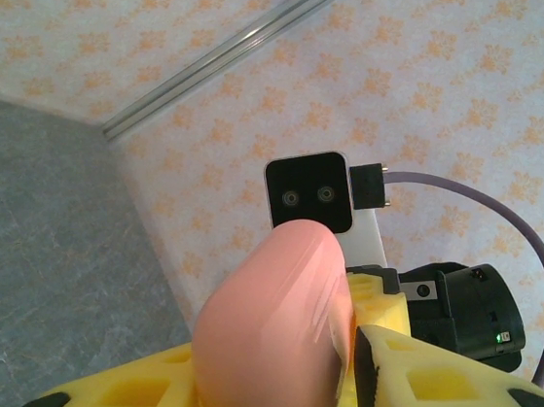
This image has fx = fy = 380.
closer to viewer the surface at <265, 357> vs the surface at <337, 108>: the surface at <265, 357>
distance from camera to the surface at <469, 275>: 24 centimeters
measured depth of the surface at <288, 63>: 74 centimeters
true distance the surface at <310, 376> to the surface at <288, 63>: 73 centimeters
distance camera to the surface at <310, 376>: 8 centimeters
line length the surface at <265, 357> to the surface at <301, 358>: 1 centimeter
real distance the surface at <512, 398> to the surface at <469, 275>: 20 centimeters
